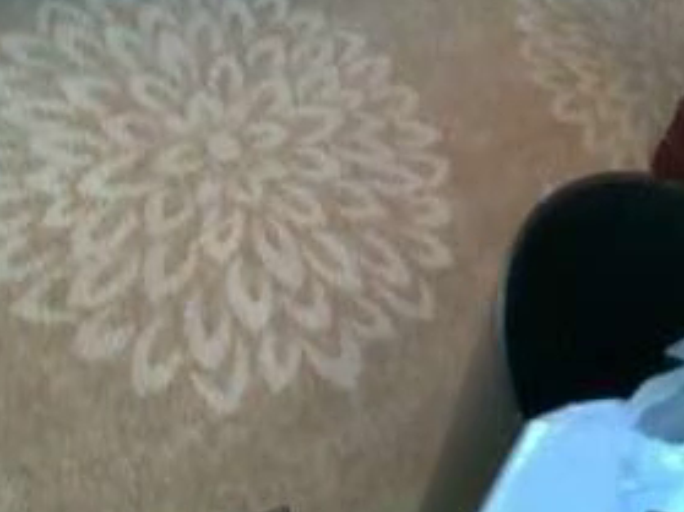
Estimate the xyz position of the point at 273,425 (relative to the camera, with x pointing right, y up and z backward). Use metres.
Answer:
(-0.049, -0.095, -0.611)

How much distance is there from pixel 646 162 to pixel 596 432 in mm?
678

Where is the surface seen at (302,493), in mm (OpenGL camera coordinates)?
(-26, -129, -584)

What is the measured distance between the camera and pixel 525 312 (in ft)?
1.376

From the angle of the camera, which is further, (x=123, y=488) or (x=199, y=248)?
(x=199, y=248)

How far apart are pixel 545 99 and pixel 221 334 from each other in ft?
1.538

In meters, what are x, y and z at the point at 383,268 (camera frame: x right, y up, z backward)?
(0.040, -0.008, -0.721)

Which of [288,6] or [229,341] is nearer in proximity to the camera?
[229,341]

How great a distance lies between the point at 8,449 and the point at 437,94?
51.4cm

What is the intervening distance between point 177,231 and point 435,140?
28.4cm

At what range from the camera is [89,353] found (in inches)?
24.24

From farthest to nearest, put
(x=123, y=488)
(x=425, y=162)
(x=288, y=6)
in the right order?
1. (x=288, y=6)
2. (x=425, y=162)
3. (x=123, y=488)

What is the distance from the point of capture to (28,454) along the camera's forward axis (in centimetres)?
56.4

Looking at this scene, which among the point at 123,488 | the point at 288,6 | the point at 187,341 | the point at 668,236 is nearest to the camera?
the point at 668,236

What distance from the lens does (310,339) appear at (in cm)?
66.1

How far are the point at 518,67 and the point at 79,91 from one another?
488 mm

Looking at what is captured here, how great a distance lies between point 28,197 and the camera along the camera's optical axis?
2.262 ft

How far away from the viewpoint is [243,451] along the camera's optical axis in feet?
1.948

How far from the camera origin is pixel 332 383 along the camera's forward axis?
641 millimetres

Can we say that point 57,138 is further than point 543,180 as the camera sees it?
No

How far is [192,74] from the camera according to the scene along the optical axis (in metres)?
0.817

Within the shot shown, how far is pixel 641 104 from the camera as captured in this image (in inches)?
37.60

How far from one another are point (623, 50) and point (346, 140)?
0.439 metres
